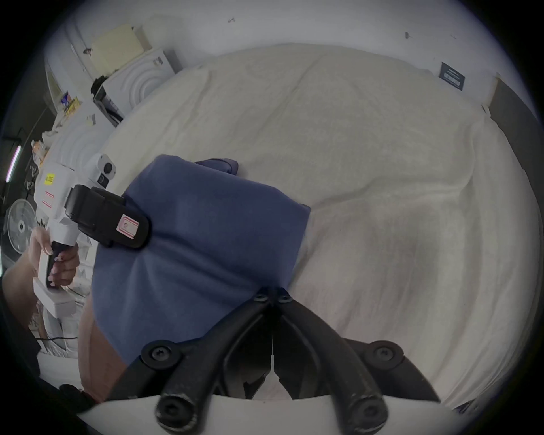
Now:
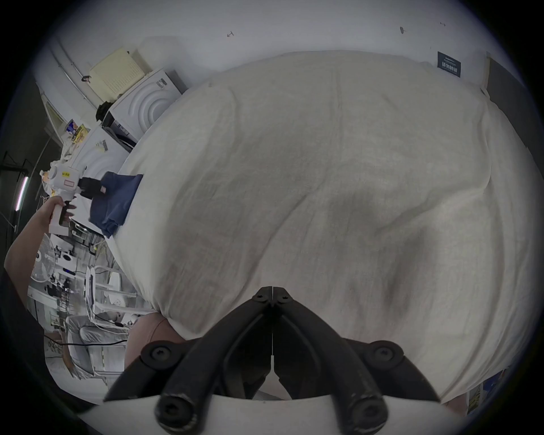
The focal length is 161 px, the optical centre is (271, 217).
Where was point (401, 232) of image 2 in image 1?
[317, 220]
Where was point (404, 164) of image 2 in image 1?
[346, 144]
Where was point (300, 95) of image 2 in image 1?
[263, 78]
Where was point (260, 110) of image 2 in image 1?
[222, 92]
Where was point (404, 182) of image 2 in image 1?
[339, 163]
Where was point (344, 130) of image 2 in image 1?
[287, 109]
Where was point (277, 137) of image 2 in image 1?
[221, 116]
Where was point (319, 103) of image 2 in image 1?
[276, 85]
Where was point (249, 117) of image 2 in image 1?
[209, 99]
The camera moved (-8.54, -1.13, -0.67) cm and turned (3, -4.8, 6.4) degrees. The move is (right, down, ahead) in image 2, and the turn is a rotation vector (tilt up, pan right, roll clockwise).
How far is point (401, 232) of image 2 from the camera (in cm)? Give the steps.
Same point in image 1: (317, 220)
Lens distortion: too large to triangulate
Depth ≈ 12.9 cm
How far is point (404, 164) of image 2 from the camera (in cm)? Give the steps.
Same point in image 1: (346, 144)
Lens distortion: too large to triangulate
Depth ≈ 15.1 cm
